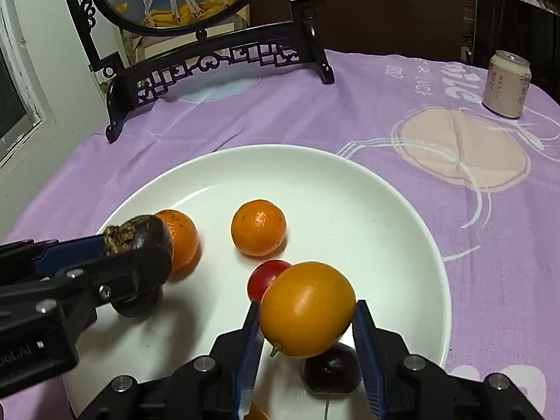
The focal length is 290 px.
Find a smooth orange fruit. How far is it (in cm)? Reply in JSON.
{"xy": [307, 308], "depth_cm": 9.9}
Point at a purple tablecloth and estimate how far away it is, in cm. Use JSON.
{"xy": [525, 258], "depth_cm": 17.7}
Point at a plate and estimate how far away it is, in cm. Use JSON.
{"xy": [314, 174], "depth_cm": 22.0}
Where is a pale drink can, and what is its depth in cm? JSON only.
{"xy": [507, 85], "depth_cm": 28.1}
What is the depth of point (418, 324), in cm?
14.2
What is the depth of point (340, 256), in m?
0.191
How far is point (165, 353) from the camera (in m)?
0.156
